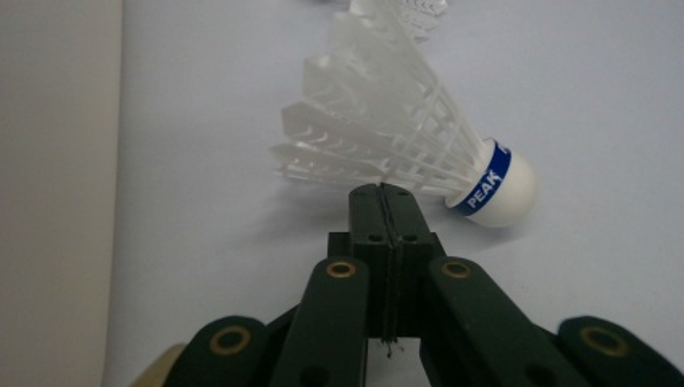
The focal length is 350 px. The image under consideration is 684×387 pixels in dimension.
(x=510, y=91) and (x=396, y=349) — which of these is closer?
(x=396, y=349)

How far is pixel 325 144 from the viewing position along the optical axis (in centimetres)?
9.9

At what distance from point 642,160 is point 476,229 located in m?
0.08

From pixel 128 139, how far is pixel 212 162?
3.6 cm

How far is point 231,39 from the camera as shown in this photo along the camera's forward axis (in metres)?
0.17

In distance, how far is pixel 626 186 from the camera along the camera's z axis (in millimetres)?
129

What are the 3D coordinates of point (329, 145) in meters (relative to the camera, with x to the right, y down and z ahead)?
(-0.003, -0.013, 0.100)

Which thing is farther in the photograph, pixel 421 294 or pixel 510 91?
pixel 510 91

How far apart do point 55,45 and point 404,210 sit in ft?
0.55

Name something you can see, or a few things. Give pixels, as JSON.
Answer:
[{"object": "blue band", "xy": [491, 181]}]

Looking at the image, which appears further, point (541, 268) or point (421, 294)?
point (541, 268)

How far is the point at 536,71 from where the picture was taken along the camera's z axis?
0.16 m

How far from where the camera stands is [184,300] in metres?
0.11

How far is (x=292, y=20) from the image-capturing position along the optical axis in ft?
0.57

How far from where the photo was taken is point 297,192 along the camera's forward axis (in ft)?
0.41

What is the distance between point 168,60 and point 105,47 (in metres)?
0.03

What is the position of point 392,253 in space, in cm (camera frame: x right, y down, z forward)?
(1.1, 1.3, 7.2)

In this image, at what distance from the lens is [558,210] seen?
12.3 centimetres
